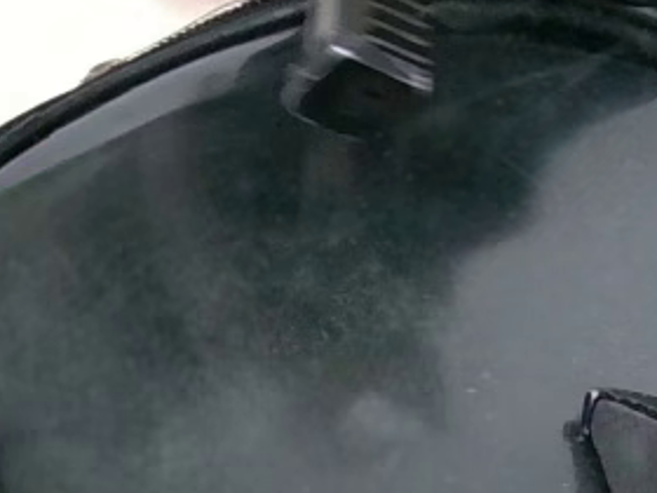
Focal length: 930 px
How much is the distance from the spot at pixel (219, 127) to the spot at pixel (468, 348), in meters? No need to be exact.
0.05 m

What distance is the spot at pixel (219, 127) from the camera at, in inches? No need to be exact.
5 in

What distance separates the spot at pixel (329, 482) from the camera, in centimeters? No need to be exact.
10 cm

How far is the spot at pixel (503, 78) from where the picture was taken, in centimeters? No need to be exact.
14 cm

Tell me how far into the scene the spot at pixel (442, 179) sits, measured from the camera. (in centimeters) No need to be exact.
13 cm

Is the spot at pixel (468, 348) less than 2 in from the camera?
No

